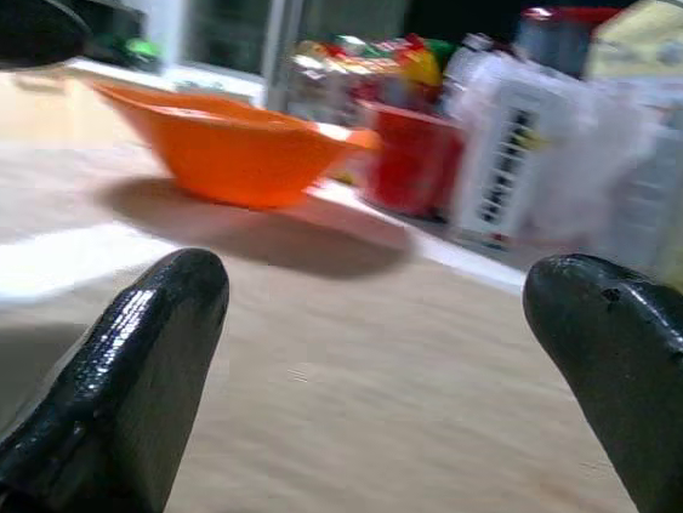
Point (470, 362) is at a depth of 0.19 metres.
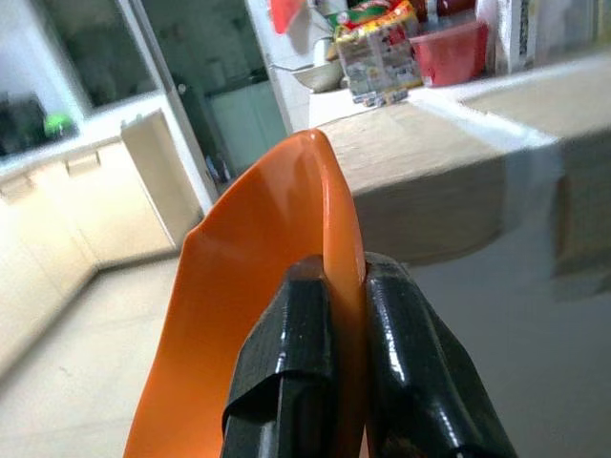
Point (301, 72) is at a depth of 0.91 metres.
